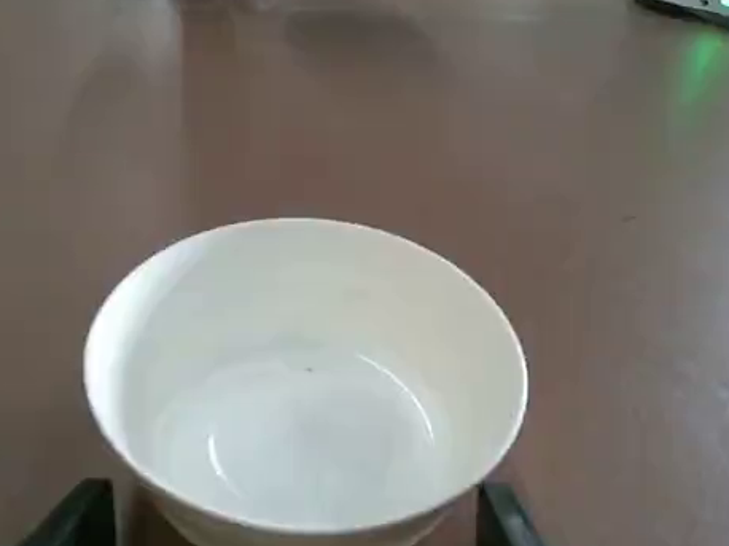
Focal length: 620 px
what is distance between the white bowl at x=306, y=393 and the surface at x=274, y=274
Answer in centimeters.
4.3cm
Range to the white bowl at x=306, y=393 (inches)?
8.3in
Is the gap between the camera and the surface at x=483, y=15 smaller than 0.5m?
no
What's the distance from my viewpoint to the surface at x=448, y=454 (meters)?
0.192m
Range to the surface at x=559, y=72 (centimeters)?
52.7cm
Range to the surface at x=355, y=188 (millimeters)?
337mm
